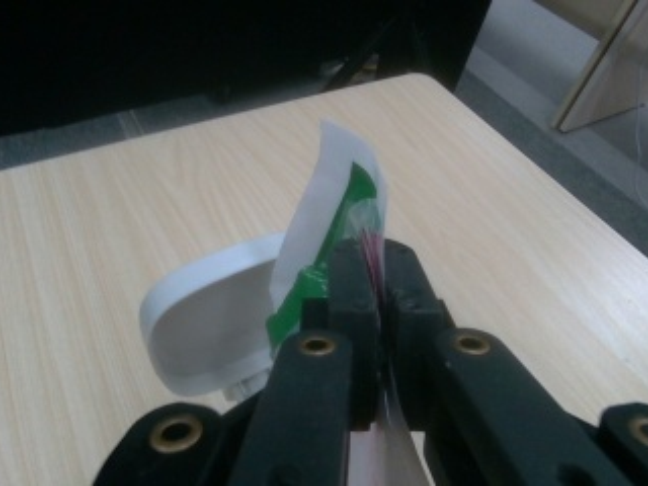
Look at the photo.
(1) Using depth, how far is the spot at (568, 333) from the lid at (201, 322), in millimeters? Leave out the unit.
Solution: 315
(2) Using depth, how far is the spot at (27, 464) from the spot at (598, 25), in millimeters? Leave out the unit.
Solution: 1725
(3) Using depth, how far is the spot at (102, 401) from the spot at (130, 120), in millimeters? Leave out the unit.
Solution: 1236
